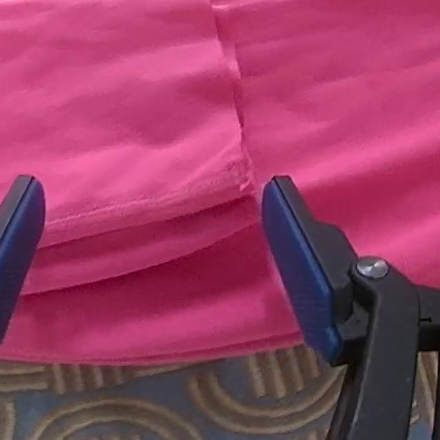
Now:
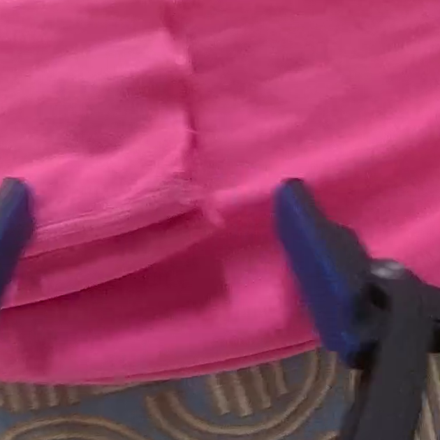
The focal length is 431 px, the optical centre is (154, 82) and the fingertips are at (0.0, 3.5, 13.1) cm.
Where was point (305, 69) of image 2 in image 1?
[340, 79]
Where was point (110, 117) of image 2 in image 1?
[168, 113]
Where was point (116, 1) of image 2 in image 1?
[171, 9]
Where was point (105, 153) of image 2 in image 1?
[164, 144]
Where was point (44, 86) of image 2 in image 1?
[106, 82]
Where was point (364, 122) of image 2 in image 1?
[393, 129]
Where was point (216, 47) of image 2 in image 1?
[262, 55]
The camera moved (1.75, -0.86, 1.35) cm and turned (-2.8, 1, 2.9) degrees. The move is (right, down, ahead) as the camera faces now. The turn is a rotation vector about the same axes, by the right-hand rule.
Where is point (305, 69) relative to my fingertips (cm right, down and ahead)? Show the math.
In image 1: (340, 79)
Lens distortion: too large to triangulate
Depth by eye ≈ 15.5 cm
Right of the camera ≈ 5.7 cm
Down from the camera ≈ -0.5 cm
From the fingertips = (right, down, depth) - fingertips = (5.7, -0.5, 15.5) - (0.0, 3.5, 13.1) = (5.7, -4.0, 2.4) cm
If I closed now, would that point be between the fingertips? no
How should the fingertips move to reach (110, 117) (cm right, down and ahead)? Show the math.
In image 1: (168, 113)
Lens distortion: small
Corrected for the turn = (168, 113) rotated by (2.8, -1, -2.9) degrees = (161, 91)
Shift in x = 161 - 110 = 51 px
Pixels from centre = 161 - 154 = 7 px
Depth = (focal length × move right - pixels from centre × move ahead) / shift = (431 × 1.75 - 7 × 1.35) / 51 = (754.25 - 9.45) / 51 = 744.8 / 51 = 14.6 cm
Right of the camera = (x - centre x) × depth / focal length = (110 - 154) × 14.6 / 431 = -1.5 cm
Down from the camera = (y - centre y) × depth / focal length = (117 - 82) × 14.6 / 431 = 1.2 cm
From the fingertips = (right, down, depth) - fingertips = (-1.5, 1.2, 14.6) - (0.0, 3.5, 13.1) = (-1.5, -2.3, 1.5) cm
If I closed now, would that point be between the fingertips? no
